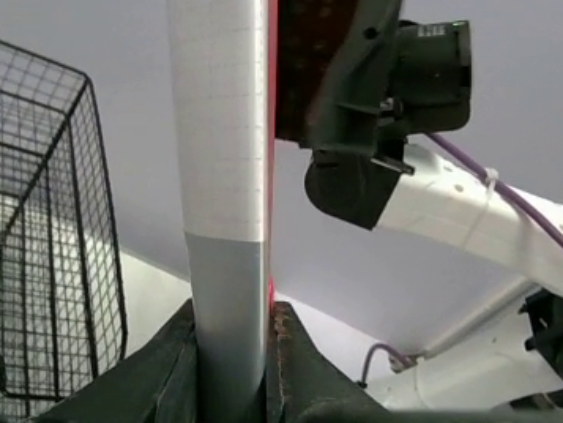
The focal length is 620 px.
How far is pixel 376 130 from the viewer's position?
37.6cm

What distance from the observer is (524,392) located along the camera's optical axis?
54.3 centimetres

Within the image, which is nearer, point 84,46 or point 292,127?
point 292,127

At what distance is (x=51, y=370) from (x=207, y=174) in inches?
22.61

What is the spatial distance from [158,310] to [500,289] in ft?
1.695

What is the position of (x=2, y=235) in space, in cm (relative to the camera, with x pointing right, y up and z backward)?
(-31.5, -2.8, -68.6)

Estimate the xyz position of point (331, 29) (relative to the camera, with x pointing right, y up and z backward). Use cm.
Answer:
(2.8, 10.3, -35.8)

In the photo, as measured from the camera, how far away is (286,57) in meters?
0.371

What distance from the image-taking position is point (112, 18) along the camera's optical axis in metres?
0.663

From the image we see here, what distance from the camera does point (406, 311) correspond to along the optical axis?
965 millimetres

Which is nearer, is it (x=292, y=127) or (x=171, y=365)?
(x=171, y=365)

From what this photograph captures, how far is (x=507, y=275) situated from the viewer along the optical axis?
3.025ft

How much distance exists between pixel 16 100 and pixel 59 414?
705 millimetres

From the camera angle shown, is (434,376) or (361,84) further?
(434,376)

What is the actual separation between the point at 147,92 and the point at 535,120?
45.5 centimetres

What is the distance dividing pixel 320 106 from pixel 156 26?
39.6 centimetres

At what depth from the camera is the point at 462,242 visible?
487mm

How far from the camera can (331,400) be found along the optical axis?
0.084m

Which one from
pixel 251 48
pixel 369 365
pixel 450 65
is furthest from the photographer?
pixel 369 365

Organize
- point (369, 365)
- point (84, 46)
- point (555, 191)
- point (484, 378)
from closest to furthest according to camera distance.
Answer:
point (484, 378) → point (84, 46) → point (555, 191) → point (369, 365)

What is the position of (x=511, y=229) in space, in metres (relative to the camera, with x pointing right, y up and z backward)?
(0.175, -0.014, -0.476)

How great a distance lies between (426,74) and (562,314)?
23.7 centimetres

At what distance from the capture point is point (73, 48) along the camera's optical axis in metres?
0.680
